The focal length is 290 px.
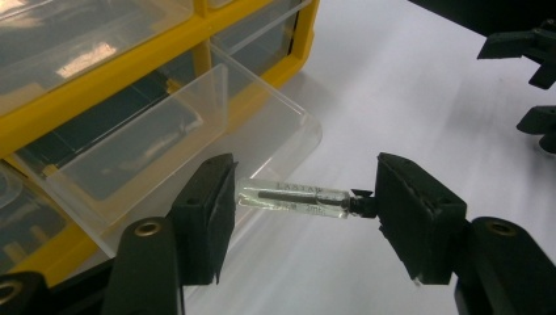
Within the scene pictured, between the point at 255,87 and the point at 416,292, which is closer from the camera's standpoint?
the point at 255,87

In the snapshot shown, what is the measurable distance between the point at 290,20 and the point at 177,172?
0.174 m

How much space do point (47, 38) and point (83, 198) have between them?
0.081 metres

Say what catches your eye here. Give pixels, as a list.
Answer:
- small clear glass vial (295, 198)
- clear plastic drawer (197, 131)

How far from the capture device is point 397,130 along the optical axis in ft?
1.009

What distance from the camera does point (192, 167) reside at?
0.248m

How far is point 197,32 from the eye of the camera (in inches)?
6.74

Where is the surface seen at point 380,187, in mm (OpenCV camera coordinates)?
(31, 9, 87)

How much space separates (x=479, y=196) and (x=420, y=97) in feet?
0.421

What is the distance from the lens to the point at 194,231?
69 millimetres

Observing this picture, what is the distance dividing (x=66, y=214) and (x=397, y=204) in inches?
8.12

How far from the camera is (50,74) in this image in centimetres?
12.8

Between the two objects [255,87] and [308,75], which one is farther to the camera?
[308,75]

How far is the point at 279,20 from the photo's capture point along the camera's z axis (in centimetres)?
22.5

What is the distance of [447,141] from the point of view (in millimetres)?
309

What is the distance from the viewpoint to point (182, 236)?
0.069 meters

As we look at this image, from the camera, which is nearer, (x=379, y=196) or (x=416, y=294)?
(x=379, y=196)

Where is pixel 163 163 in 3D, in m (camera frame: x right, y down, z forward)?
(-0.083, 0.004, 0.205)
